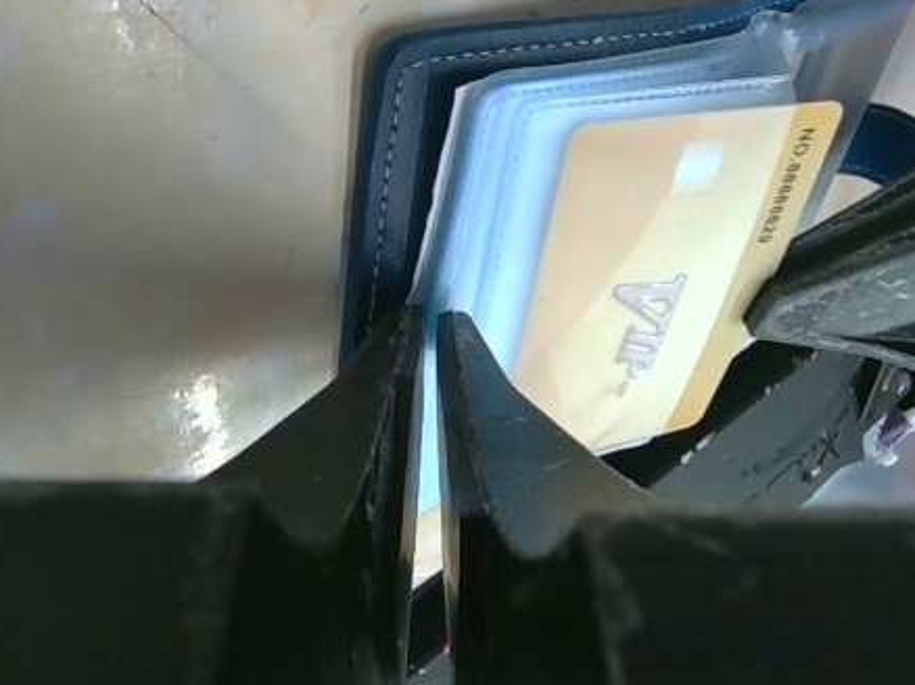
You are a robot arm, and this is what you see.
1. Turned upside down, would this picture show the yellow credit card near column 648, row 260 on the gripper's right?
no
2. Is it true that the yellow credit card near column 648, row 260 is anywhere but the right half of the image?
no
